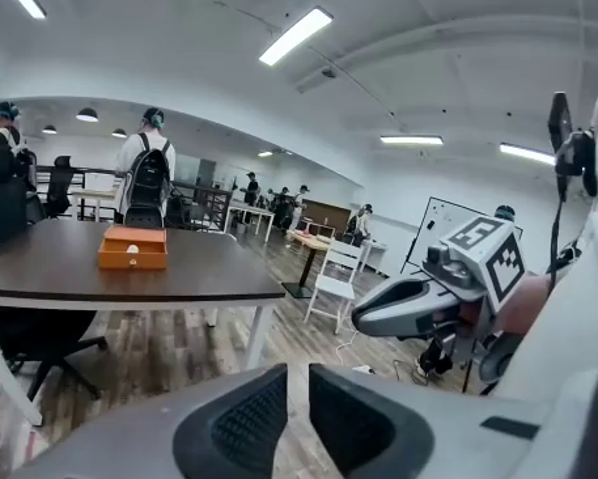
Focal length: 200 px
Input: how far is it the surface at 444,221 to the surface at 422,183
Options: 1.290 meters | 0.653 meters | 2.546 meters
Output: 2.546 meters
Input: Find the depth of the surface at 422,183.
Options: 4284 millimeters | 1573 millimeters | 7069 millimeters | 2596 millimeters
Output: 4284 millimeters
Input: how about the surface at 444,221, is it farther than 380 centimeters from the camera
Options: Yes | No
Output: No
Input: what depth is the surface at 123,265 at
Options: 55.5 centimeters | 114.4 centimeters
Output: 55.5 centimeters
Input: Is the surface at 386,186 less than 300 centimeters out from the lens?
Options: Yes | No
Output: No
